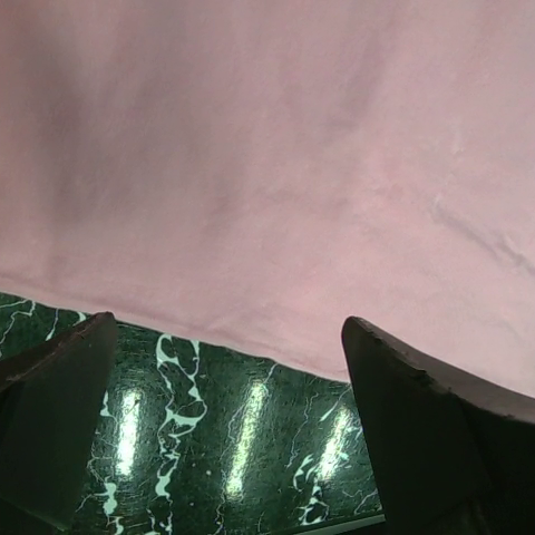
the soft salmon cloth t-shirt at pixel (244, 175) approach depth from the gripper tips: 0.084 m
